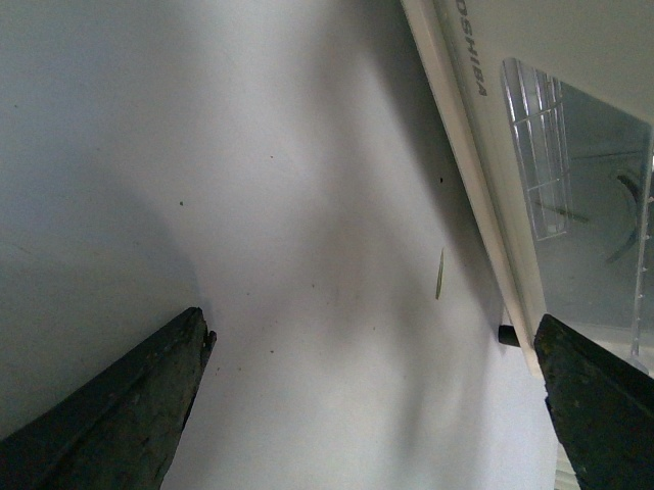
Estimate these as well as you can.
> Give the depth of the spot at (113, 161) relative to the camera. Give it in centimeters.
8.3
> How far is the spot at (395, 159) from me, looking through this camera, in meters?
0.182
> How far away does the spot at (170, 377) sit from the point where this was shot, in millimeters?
80
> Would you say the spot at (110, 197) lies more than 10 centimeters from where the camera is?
No.
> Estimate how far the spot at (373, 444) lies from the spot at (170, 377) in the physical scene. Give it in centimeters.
12.6
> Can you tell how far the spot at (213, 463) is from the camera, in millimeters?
105
